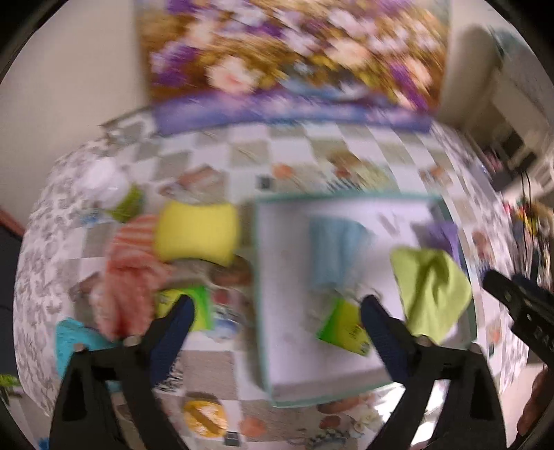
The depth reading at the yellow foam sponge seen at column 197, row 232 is 8.9 inches.
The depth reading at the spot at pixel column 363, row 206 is 10.8 inches.
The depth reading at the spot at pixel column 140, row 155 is 12.8 inches.
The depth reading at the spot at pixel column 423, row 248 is 10.1 inches.
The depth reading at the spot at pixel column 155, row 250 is 8.4 inches.
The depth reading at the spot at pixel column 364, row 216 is 10.7 inches.
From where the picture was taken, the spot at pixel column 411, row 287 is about 9.1 inches away.
